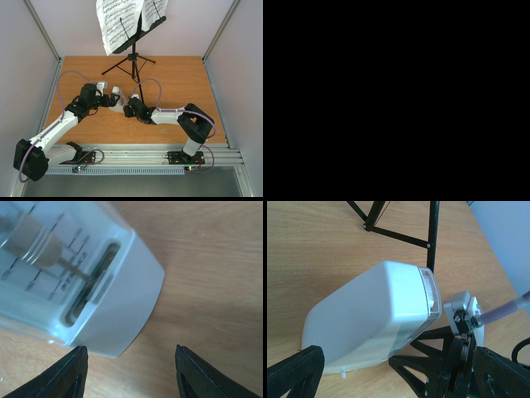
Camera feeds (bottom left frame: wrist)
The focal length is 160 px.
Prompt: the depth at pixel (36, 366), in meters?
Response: 0.167 meters

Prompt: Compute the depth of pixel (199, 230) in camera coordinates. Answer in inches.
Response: 6.0 inches

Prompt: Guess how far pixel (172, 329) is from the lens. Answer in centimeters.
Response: 13.4 centimeters

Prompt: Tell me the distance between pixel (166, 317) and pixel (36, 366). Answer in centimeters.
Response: 14.3 centimeters

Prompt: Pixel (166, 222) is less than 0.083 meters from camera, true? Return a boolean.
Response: false

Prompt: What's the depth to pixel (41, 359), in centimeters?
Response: 16.8 centimeters

